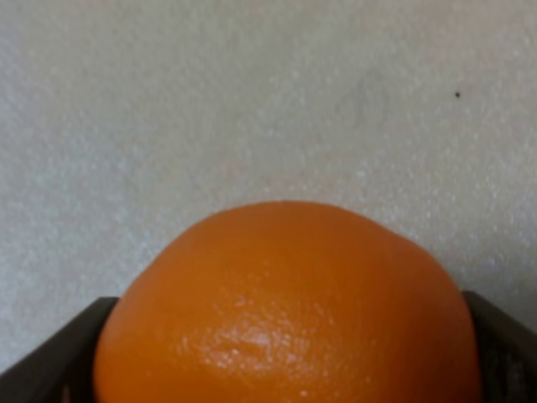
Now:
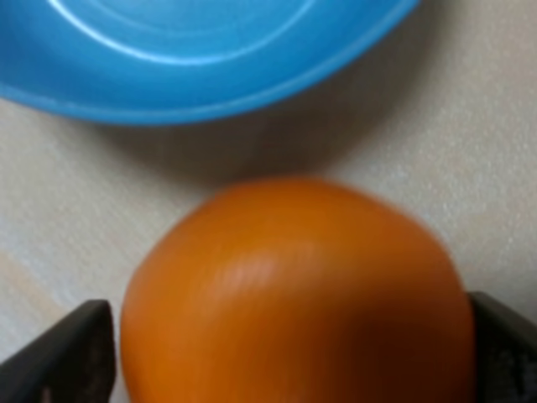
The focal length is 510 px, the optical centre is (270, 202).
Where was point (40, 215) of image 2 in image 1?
out of view
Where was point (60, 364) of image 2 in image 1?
on the gripper
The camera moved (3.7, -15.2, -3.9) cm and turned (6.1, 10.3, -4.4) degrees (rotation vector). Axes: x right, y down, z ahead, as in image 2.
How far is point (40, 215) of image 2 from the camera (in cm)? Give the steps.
In image 1: out of view, so can't triangulate
Depth by eye ~ 14.1 cm
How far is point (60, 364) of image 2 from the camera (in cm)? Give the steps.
In image 1: it moves with the camera, so can't triangulate
Depth by eye ~ 8.5 cm
